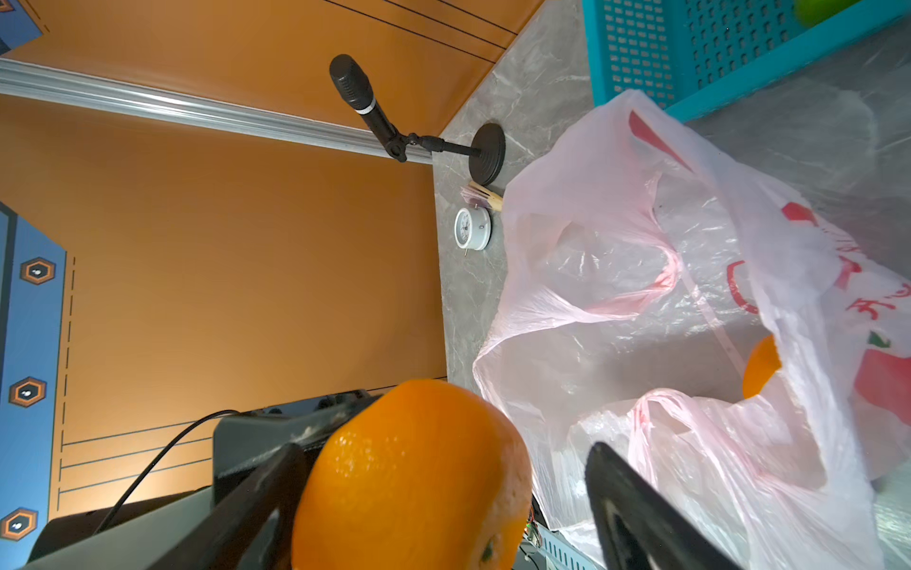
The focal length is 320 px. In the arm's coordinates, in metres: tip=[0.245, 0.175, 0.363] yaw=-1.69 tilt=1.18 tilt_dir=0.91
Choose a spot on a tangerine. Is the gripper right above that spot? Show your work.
Tangerine: at (414, 474)
Where the gripper would land: (840, 350)
Offset right in the image ≈ 0.016 m, after correcting for the viewing angle (in raw pixels, the point is left of the landing spot)
Offset up in the image ≈ 0.008 m, after correcting for the viewing angle (in raw pixels, the point is below the landing spot)
Image right, in the arm's axes = (cos(yaw), sin(yaw)) = (cos(-1.69), sin(-1.69)) = (-0.119, -0.993)
Image up, in the arm's axes = (-sin(yaw), cos(yaw)) = (0.993, -0.119)
Move = offset right × image right + offset up × image up = 0.016 × (-0.119, -0.993) + 0.008 × (0.993, -0.119) = (0.006, -0.017) m
Target = tip + move = (0.245, 0.175) + (0.006, -0.017) = (0.251, 0.158) m
Length of the move = √(0.006² + (-0.017)²) = 0.018 m
Lined up (within 0.02 m)? 0.018 < 0.02, so yes
